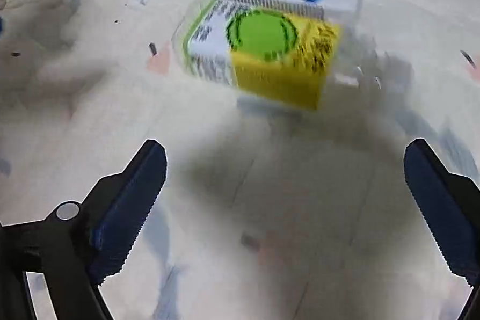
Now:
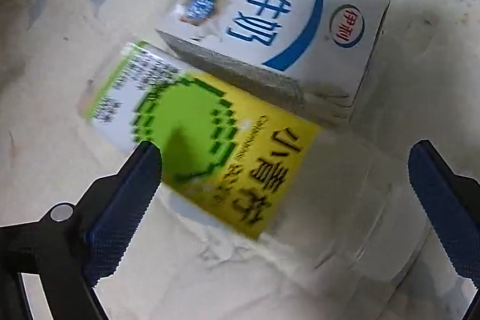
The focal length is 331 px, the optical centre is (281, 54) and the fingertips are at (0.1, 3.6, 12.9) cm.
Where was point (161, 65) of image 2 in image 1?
[237, 5]
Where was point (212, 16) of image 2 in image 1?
out of view
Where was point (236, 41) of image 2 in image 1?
out of view
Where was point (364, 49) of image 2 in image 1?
out of view
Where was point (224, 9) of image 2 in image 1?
out of view
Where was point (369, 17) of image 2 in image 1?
out of view
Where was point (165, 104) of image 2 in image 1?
[245, 25]
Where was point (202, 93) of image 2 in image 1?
[268, 17]
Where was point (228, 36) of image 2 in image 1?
out of view
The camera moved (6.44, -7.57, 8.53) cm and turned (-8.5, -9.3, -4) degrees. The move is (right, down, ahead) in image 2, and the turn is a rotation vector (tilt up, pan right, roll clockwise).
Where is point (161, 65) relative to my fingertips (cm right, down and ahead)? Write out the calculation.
Same point in image 1: (237, 5)
Lens distortion: small
Without the rotation = (237, 5) rotated by (8.5, 9.3, 4) degrees = (296, -47)
Disparity in x = 296 − 161 = 135 px
Pixels from centre = 296 − 281 = 15 px
Depth = (focal length × move right − pixels from centre × move ahead) ÷ disparity = (331 × 6.44 − 15 × 8.53) ÷ 135 = (2131.64 − 127.95) ÷ 135 = 2003.69 ÷ 135 = 14.8 cm
Right of the camera ≈ -5.6 cm
Down from the camera ≈ 0.5 cm
Offset = (right, down, depth) − fingertips = (-5.6, 0.5, 14.8) − (0.1, 3.6, 12.9) = (-5.7, -3.1, 1.9) cm
Would the fingertips close on that exact spot? no
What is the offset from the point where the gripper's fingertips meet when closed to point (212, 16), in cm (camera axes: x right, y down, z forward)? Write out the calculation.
Same point in image 1: out of view, so can't triangulate
Estimated depth ≈ 15.9 cm
Right of the camera = (x − centre x) × depth ÷ focal length = (212 − 281) × 15.9 ÷ 331 = -3.3 cm
Down from the camera = (y − centre y) × depth ÷ focal length = (16 − 54) × 15.9 ÷ 331 = -1.8 cm
Offset = (right, down, depth) − fingertips = (-3.3, -1.8, 15.9) − (0.1, 3.6, 12.9) = (-3.4, -5.4, 3.0) cm
Would the fingertips close on that exact spot? no
